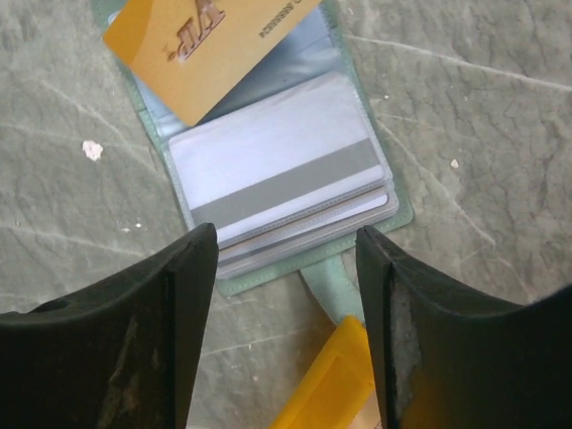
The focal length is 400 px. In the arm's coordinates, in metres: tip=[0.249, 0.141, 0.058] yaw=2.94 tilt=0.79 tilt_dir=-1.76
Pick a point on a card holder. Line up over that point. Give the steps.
Card holder: pixel (399, 211)
Where the gripper would land: (294, 218)
Gap right in the image ≈ 0.051 m
Gap up in the image ≈ 0.000 m
Image right, in the arm's axes = (cos(yaw), sin(yaw)) = (cos(2.94), sin(2.94)) = (-0.980, 0.200)
Image up, in the arm's axes = (-sin(yaw), cos(yaw)) = (-0.200, -0.980)
Move = gap right · image right + gap up · image up = 0.051 · (-0.980, 0.200) + 0.000 · (-0.200, -0.980) = (-0.050, 0.010) m
Target = tip + move = (0.249, 0.141) + (-0.050, 0.010) = (0.199, 0.151) m
Distance to move = √((-0.050)² + 0.010²) = 0.051 m
Lined up before moving (within 0.02 m)? 0.051 ≥ 0.02, so no
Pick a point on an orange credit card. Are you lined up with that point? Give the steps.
Orange credit card: pixel (218, 29)
Where the gripper would land: (294, 218)
Gap right in the image ≈ -0.031 m
Gap up in the image ≈ 0.077 m
Image right, in the arm's axes = (cos(yaw), sin(yaw)) = (cos(2.94), sin(2.94)) = (-0.980, 0.200)
Image up, in the arm's axes = (-sin(yaw), cos(yaw)) = (-0.200, -0.980)
Move = gap right · image right + gap up · image up = -0.031 · (-0.980, 0.200) + 0.077 · (-0.200, -0.980) = (0.015, -0.082) m
Target = tip + move = (0.249, 0.141) + (0.015, -0.082) = (0.264, 0.059) m
Distance to move = √(0.015² + (-0.082)²) = 0.083 m
Lined up (within 0.02 m)? 0.083 ≥ 0.02, so no
